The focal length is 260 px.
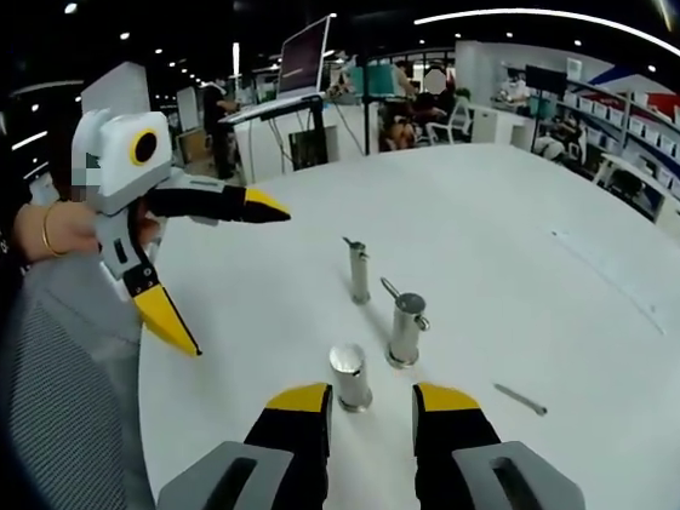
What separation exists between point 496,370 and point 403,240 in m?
0.19

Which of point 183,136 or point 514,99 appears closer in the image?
point 514,99

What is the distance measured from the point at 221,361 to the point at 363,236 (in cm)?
22.3

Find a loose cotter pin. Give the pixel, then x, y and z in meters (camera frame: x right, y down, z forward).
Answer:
[519, 399], at (0.136, 0.110, 0.138)

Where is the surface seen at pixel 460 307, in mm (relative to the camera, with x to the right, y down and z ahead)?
(113, 49, 221)

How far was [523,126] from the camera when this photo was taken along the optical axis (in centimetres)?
265.0

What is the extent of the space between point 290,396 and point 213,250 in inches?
12.26

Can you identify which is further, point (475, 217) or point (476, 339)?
point (475, 217)

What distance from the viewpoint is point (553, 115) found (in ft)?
8.03

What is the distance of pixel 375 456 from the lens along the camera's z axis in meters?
0.13

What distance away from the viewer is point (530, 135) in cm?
265.6

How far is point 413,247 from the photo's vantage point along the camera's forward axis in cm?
30.2

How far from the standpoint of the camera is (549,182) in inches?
19.18

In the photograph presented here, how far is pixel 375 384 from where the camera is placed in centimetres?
17.3

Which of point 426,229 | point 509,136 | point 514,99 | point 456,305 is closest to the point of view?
point 456,305

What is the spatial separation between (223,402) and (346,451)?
104mm

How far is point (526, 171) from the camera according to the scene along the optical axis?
54.5 centimetres

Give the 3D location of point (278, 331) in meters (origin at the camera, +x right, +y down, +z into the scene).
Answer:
(-0.057, 0.069, 0.222)
